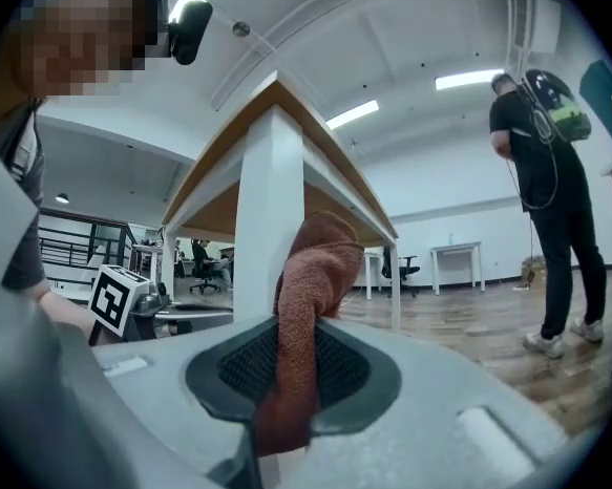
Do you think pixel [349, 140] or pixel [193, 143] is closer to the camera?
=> pixel [193, 143]
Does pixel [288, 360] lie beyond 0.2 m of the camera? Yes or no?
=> no
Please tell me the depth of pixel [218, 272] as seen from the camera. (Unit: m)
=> 3.12 m
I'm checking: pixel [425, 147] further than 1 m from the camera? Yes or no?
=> yes
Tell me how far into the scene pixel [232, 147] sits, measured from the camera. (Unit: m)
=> 0.20 m
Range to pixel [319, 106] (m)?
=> 2.32 m
